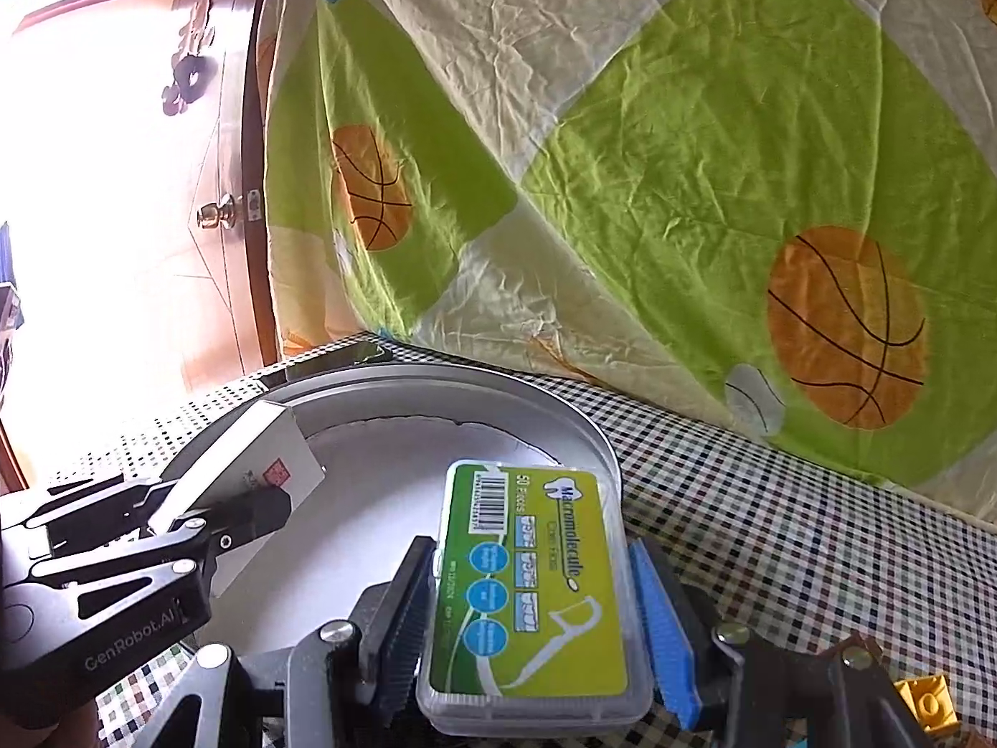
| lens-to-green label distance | 9.3 centimetres |
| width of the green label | 4.1 centimetres |
